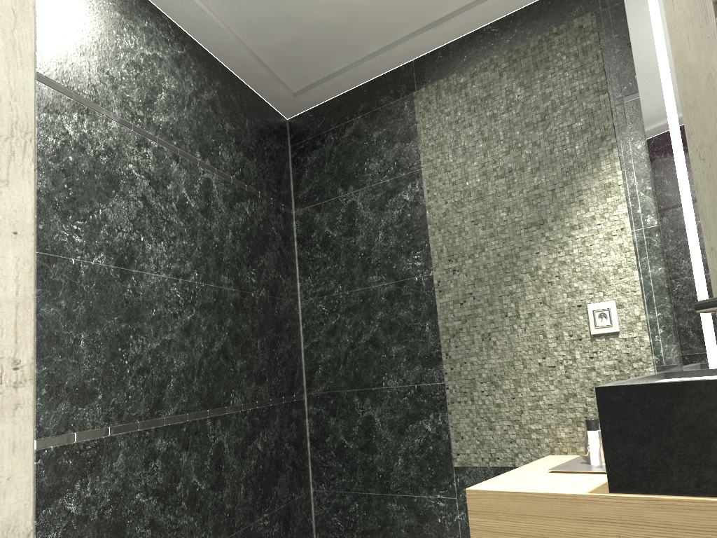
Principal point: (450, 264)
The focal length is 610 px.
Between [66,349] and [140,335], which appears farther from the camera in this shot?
[140,335]

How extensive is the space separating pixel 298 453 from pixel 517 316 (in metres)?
1.56

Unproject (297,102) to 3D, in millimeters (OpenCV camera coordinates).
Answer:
(-915, -973, 3679)

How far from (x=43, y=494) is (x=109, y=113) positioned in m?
1.30

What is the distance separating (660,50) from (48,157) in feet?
7.35

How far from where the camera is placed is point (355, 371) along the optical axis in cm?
340

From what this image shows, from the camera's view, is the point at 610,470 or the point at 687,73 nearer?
the point at 687,73

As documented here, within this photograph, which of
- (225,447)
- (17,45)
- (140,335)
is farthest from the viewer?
(225,447)

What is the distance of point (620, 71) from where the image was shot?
260cm

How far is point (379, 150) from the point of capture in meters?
3.41

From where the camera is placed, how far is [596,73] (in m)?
2.67

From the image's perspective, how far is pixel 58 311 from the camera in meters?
1.89

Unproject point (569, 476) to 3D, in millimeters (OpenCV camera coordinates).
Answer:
(425, 758, 2185)

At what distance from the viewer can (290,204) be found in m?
3.78

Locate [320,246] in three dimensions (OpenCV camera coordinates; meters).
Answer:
(-0.77, -0.11, 3.64)

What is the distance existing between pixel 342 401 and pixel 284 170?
1.44 meters

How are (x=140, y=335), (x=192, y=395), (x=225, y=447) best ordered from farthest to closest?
1. (x=225, y=447)
2. (x=192, y=395)
3. (x=140, y=335)

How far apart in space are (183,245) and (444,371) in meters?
1.34

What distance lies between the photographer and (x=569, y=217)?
269 centimetres

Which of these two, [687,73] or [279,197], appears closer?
[687,73]

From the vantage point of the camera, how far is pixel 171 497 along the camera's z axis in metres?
2.31

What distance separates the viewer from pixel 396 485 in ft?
10.4

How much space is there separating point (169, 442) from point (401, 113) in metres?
1.97
